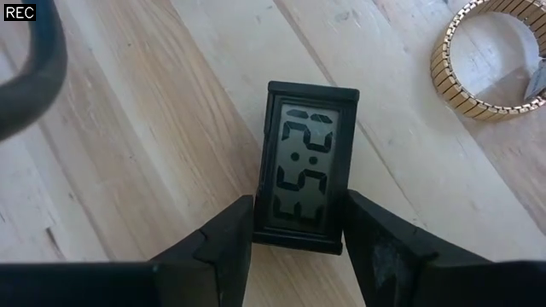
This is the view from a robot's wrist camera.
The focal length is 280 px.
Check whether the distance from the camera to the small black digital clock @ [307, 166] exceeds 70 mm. yes
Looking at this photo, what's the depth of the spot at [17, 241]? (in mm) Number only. 112
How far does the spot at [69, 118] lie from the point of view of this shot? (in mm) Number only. 122
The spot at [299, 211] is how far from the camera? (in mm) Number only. 105
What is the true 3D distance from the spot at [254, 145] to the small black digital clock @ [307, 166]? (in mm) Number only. 29
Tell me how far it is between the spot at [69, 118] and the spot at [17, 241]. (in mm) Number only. 55
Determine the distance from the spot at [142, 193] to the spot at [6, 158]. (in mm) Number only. 60
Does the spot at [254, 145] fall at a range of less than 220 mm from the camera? yes
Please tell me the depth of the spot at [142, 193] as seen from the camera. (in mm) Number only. 118
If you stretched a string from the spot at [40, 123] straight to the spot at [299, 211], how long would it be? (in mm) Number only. 120
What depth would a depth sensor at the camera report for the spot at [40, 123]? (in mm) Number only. 121
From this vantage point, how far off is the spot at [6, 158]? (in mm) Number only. 117
